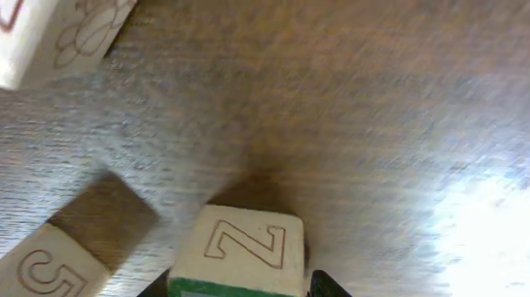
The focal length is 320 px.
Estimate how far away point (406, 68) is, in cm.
7.2
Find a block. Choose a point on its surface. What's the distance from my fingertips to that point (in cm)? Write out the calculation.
Where the fingertips would meet: at (243, 285), depth ≈ 9.5 cm
Block: at (234, 288), depth ≈ 6.8 cm
Ahead = object depth - fingertip depth = 6.8 - 9.5 = -2.7 cm
Right of the fingertips ≈ -0.2 cm
Down from the fingertips ≈ -0.9 cm
Straight-line distance = sqrt(ahead^2 + right^2 + down^2) = sqrt((-2.7)^2 + (-0.2)^2 + (-0.9)^2) = 2.9 cm
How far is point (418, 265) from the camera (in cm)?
9.4
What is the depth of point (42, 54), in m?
0.056
